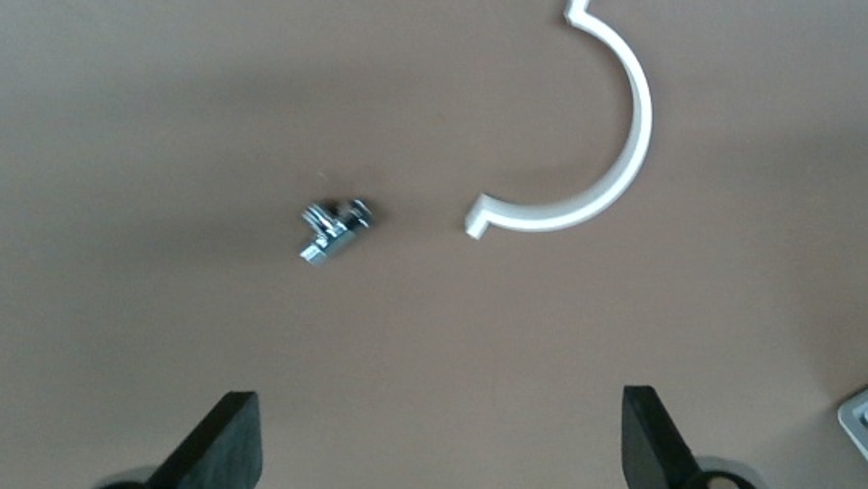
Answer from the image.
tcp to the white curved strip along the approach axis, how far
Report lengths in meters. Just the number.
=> 0.292
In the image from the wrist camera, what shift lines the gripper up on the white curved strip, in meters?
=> right by 0.068 / up by 0.004
